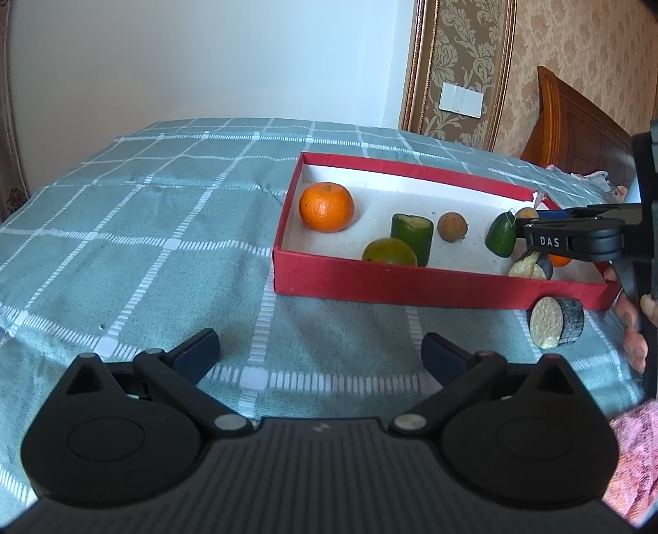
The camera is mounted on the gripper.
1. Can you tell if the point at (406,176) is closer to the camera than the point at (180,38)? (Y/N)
Y.
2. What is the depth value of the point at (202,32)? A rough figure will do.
24 inches.
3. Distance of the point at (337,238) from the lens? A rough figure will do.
10 inches.
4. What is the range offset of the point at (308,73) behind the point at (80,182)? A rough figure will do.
17 inches.
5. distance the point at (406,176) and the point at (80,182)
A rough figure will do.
16 inches.
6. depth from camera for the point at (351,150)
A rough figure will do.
18 inches.
